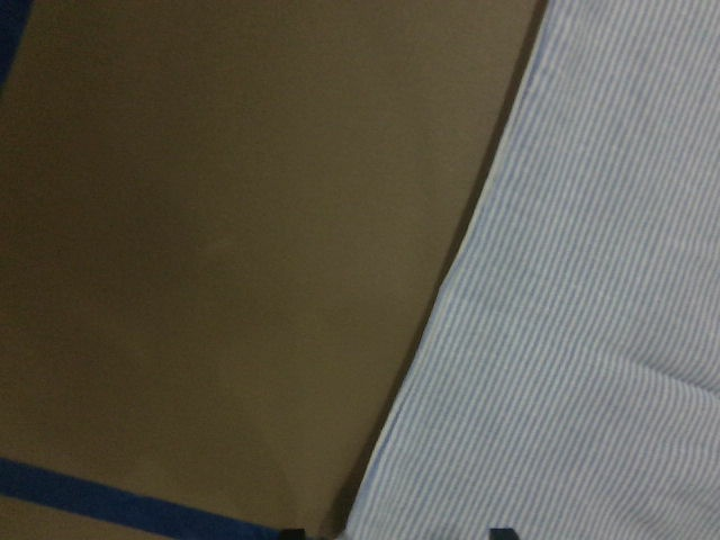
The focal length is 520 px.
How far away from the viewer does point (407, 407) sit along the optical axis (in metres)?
0.155

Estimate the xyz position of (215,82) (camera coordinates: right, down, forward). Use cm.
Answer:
(-3.9, -5.1, 14.1)

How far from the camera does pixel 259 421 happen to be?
150 millimetres

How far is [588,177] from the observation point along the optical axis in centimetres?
15.9

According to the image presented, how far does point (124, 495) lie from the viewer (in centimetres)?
14.6

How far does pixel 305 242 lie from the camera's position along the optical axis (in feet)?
0.485

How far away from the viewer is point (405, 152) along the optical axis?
0.492 feet

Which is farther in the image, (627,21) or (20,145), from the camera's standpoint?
(627,21)

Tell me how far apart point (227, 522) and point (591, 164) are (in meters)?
0.151

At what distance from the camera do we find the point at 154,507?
0.484ft

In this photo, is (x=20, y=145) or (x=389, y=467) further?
(x=389, y=467)

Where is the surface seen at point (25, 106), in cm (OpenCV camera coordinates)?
(-8.6, -4.3, 13.4)

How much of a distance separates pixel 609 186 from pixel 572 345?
5.0cm

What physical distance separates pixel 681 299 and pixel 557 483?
0.231ft

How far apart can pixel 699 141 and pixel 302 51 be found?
0.126m

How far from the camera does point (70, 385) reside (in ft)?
0.464

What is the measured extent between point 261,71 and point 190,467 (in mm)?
112

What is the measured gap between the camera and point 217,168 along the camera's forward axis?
0.143m

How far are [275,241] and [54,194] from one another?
5.8 centimetres

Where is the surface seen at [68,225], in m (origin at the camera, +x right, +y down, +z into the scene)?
(-0.077, -0.013, 0.138)
